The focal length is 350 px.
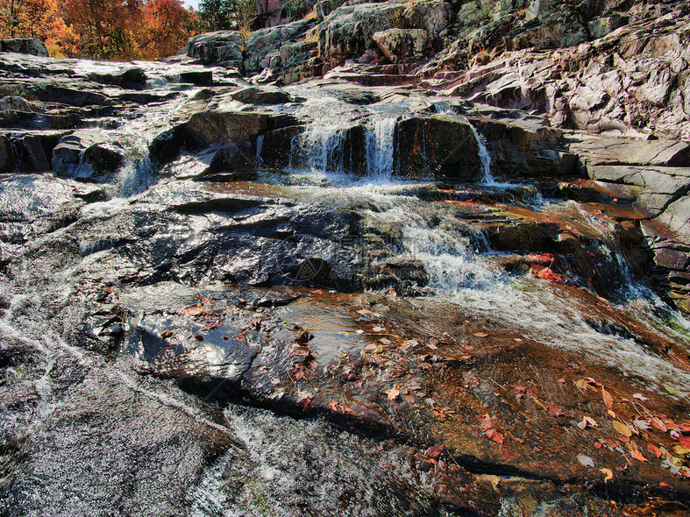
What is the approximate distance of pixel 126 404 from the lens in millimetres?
2787

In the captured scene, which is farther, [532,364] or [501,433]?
[532,364]

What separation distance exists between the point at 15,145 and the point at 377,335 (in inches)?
380

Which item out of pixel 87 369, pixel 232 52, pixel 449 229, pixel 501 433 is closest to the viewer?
pixel 501 433

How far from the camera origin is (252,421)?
2.73 meters

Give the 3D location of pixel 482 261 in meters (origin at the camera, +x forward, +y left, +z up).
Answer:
(5.47, -2.18, -0.05)

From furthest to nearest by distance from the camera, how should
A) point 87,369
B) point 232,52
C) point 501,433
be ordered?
1. point 232,52
2. point 87,369
3. point 501,433

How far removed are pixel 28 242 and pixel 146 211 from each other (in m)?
1.60

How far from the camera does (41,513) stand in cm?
198

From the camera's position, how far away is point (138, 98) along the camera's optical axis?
13.0 meters

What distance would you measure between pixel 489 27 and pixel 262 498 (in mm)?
17776

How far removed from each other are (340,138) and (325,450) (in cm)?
779

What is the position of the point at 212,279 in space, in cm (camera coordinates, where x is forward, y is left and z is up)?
(482, 183, -30)

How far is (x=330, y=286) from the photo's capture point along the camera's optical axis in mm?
4908

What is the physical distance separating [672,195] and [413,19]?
14.9m

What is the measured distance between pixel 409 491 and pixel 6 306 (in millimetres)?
4722

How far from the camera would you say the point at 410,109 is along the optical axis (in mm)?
10674

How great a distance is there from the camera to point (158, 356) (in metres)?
3.27

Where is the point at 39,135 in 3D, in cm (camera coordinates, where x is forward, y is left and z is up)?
(827, 721, 291)

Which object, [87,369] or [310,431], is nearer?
[310,431]

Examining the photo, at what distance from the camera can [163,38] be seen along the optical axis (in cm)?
3234

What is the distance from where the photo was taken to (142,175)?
8.34m
